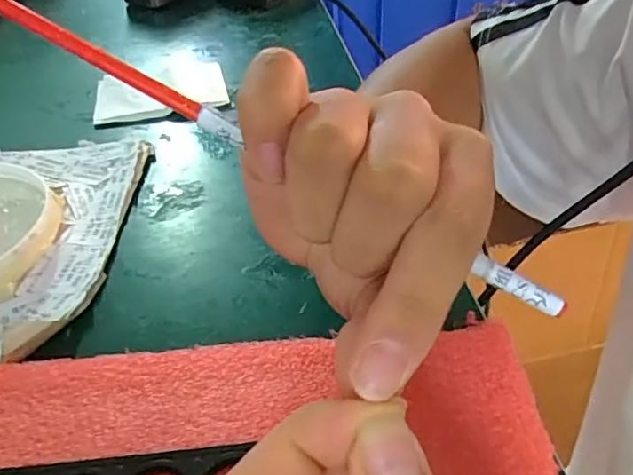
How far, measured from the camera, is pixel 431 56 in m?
0.341

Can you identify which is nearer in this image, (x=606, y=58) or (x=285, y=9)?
(x=606, y=58)

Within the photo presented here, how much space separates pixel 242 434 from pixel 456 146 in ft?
0.432

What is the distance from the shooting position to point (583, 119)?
0.288 meters

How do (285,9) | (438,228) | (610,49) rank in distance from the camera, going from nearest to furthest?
(438,228)
(610,49)
(285,9)

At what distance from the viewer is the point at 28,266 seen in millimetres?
291

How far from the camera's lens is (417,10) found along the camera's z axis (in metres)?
0.882

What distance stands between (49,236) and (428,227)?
249 mm

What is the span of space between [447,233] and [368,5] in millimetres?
785

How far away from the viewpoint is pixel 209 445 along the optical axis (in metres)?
0.207

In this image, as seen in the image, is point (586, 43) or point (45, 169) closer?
point (586, 43)

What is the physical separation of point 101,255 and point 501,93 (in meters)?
0.239

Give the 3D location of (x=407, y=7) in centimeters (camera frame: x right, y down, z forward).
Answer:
(13.7, -34.4, 86.6)

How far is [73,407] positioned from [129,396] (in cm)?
2.2

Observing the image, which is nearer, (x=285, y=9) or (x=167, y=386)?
(x=167, y=386)

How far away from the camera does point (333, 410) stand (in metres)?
0.120

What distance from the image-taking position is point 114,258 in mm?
304

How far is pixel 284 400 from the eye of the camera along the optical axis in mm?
220

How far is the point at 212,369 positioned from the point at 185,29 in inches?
16.75

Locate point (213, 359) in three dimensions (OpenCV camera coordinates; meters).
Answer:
(-0.044, 0.053, 0.237)

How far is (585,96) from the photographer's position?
28.2cm

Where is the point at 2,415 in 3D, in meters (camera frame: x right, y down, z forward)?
(-0.127, 0.072, 0.220)

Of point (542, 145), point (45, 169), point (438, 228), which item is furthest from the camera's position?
point (45, 169)
